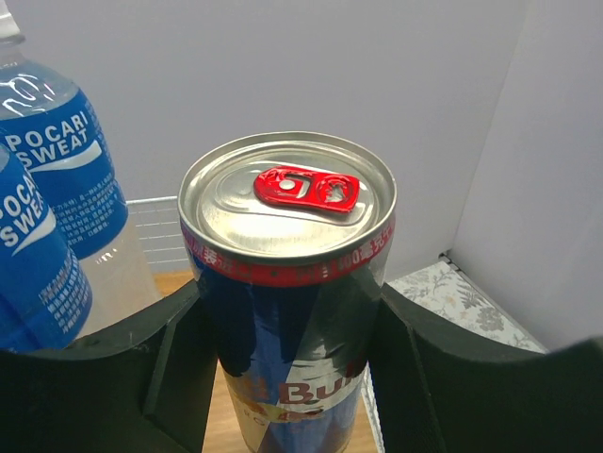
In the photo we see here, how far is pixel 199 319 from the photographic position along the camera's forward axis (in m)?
0.11

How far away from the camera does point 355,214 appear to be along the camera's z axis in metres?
0.08

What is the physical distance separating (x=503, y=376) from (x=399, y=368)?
0.04m

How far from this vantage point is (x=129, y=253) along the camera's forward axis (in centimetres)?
20.0

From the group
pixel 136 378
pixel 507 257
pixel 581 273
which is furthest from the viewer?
pixel 507 257

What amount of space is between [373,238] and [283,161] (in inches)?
1.32

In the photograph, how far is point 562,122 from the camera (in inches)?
23.41

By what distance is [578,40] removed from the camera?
0.54 metres

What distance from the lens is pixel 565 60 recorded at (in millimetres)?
566

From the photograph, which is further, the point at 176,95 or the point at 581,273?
the point at 581,273

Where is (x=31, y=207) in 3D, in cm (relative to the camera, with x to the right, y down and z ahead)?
(-8.4, -0.7, 11.7)

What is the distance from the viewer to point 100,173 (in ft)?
0.56

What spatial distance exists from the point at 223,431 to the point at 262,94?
439 millimetres

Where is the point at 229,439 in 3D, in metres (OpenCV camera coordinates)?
(-0.035, 0.113, 0.198)

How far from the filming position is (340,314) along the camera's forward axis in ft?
0.27

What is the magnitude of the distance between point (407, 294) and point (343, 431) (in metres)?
0.71

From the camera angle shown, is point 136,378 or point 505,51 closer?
point 136,378
